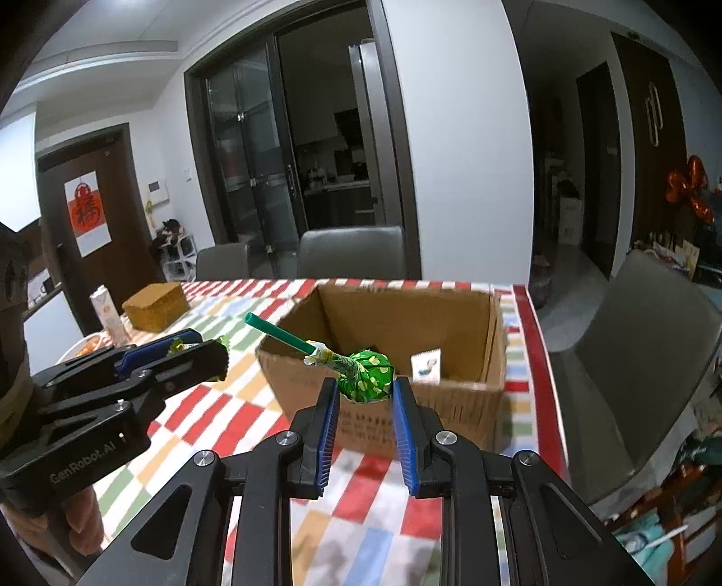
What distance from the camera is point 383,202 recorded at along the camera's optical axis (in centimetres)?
160.4

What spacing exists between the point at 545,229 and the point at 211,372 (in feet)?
13.09

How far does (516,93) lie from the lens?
832mm

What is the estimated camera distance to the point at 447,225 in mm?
1316

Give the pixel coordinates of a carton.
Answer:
(108,315)

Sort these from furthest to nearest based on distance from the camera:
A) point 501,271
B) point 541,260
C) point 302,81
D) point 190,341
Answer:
point 302,81
point 541,260
point 501,271
point 190,341

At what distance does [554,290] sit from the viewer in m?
1.92

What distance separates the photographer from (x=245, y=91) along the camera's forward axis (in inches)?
51.61

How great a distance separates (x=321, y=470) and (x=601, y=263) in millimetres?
3237

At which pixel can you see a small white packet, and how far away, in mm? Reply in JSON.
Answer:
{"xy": [427, 366], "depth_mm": 335}

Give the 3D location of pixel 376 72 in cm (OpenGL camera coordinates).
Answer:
(6.1, 128.3, -109.3)

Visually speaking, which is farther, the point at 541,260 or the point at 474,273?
the point at 541,260

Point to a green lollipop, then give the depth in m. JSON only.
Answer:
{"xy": [367, 371], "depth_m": 0.122}

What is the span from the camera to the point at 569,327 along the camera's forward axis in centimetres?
150.4

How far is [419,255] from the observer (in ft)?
4.80

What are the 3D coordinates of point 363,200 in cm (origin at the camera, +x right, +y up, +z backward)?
(-1.7, 142.2, -340.2)

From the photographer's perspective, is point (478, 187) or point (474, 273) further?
point (474, 273)

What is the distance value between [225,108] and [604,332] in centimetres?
238.7

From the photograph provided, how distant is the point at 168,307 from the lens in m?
0.70

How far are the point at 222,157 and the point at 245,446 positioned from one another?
6.822 ft

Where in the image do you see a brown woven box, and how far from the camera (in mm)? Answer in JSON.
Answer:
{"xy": [156, 304], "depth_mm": 651}
